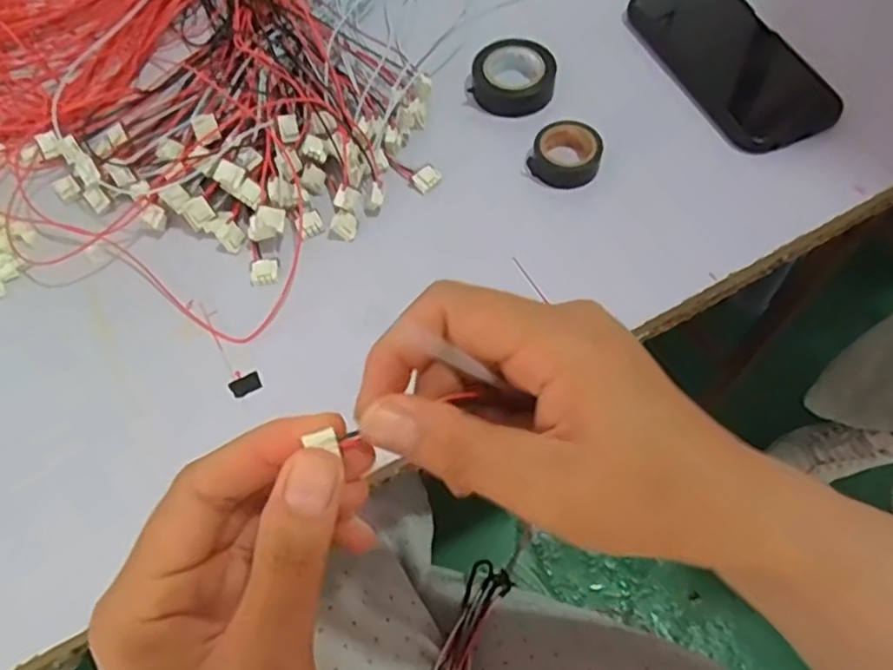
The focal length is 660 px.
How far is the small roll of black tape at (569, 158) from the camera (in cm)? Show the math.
Endpoints: (528, 156), (602, 155)
Physical span ≈ 5.0 cm
Span in pixels = sqrt((602 - 528)^2 + (156 - 155)^2) = 74 px
Depth = focal length * physical span / span in pixels = 660 * 5.0 / 74 = 44.6 cm
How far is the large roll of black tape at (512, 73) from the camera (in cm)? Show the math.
Endpoints: (471, 76), (555, 76)
Physical span ≈ 6.2 cm
Span in pixels = 555 - 471 = 84 px
Depth = focal length * physical span / span in pixels = 660 * 6.2 / 84 = 48.7 cm
